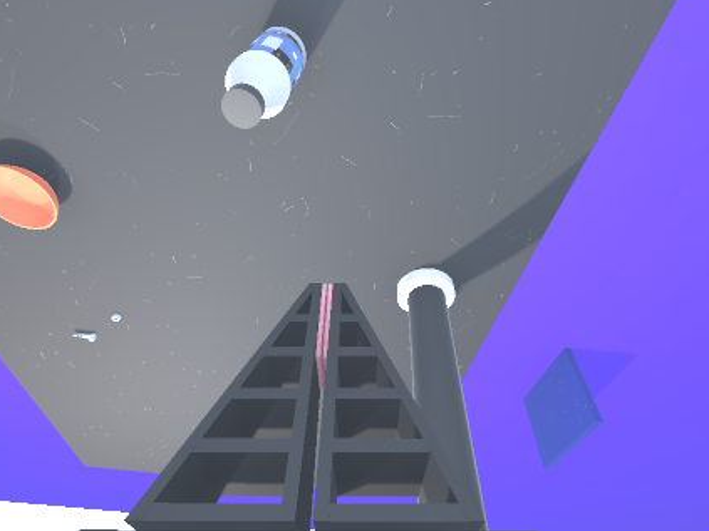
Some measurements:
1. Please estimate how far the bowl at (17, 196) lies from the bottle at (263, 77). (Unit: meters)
0.463 m
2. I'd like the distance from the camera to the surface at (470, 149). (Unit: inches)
18.4 in
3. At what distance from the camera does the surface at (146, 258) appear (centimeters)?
61.5 cm
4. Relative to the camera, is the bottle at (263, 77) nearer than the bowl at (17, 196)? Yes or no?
Yes
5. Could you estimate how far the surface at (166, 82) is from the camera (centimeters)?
43.0 cm
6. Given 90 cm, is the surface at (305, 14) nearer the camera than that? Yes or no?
Yes
